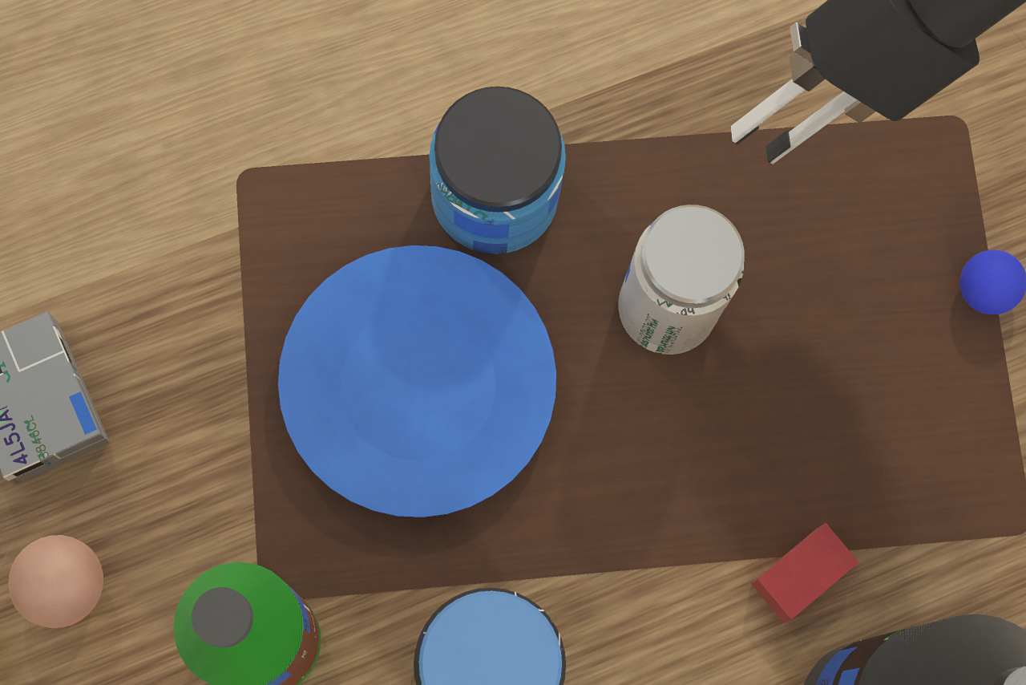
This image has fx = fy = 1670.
Estimate depth: the plate seen at column 417, row 381.
Answer: Approximately 109.1 centimetres.
Estimate depth: the jar seen at column 680, row 279.
Answer: Approximately 98.2 centimetres.
Estimate depth: the ball seen at column 993, row 282.
Answer: Approximately 108.1 centimetres.
